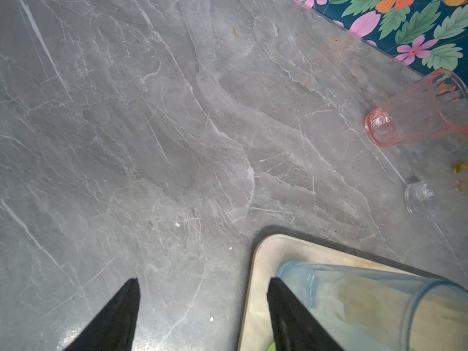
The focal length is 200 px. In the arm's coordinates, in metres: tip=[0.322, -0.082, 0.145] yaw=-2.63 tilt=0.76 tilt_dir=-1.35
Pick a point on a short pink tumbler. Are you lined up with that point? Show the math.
Short pink tumbler: pixel (432, 110)
Going straight down, the gripper lands at: (172, 257)
Error right in the image ≈ 0.308 m
Error up in the image ≈ 0.163 m
Image right, in the arm's axes = (cos(yaw), sin(yaw)) = (cos(-2.63), sin(-2.63)) = (-0.872, -0.490)
Image up, in the arm's axes = (-sin(yaw), cos(yaw)) = (0.490, -0.872)
Move = error right × image right + error up × image up = 0.308 × (-0.872, -0.490) + 0.163 × (0.490, -0.872) = (-0.189, -0.293) m
Target = tip + move = (0.322, -0.082) + (-0.189, -0.293) = (0.133, -0.375) m
Length of the move = √((-0.189)² + (-0.293)²) = 0.349 m
Lined up (within 0.02 m)? 0.349 ≥ 0.02, so no
